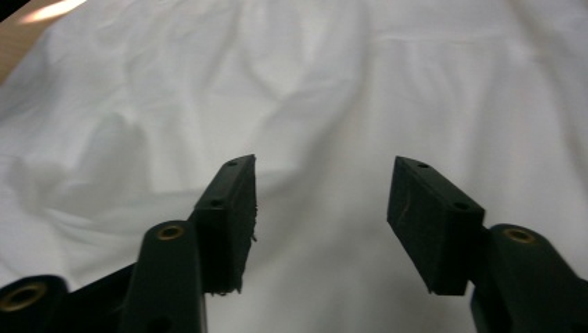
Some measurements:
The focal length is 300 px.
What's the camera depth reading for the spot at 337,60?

The z-distance from the camera to the spot at 337,60 is 23.4 cm.

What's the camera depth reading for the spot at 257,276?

The z-distance from the camera to the spot at 257,276 is 16.3 cm.

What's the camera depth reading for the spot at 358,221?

The z-distance from the camera to the spot at 358,221 is 16.5 cm.

